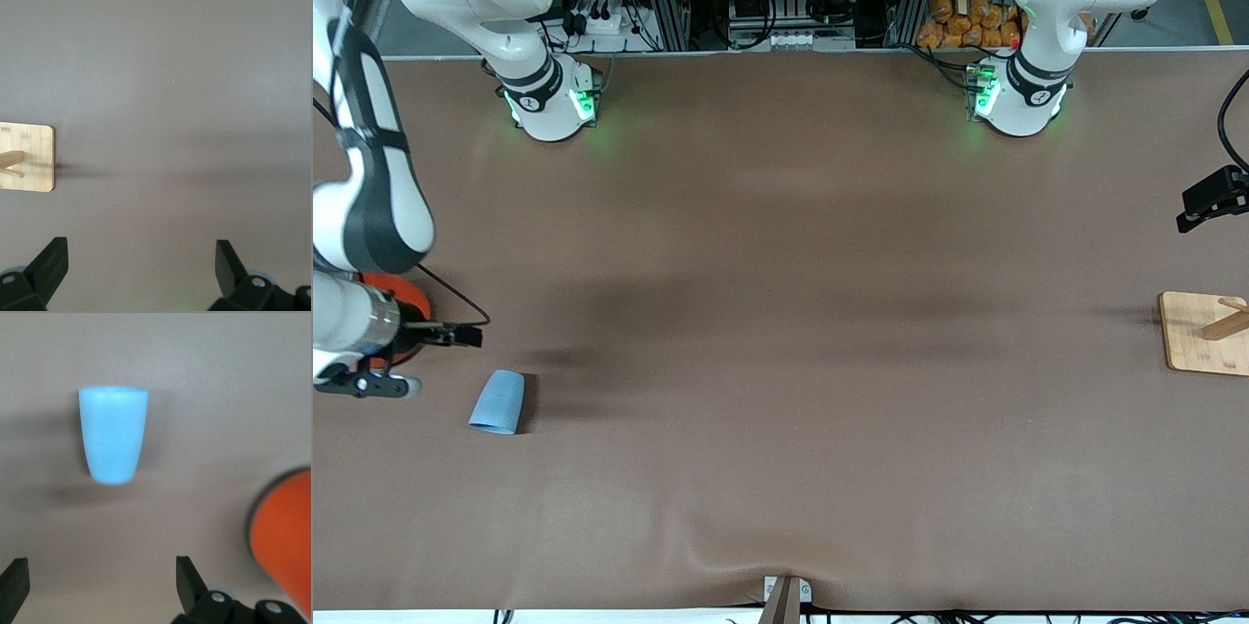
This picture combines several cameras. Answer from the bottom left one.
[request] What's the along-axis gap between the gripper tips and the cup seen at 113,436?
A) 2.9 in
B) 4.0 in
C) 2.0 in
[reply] B)
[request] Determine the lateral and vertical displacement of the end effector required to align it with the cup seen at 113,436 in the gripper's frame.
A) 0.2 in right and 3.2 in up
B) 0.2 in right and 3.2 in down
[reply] A)
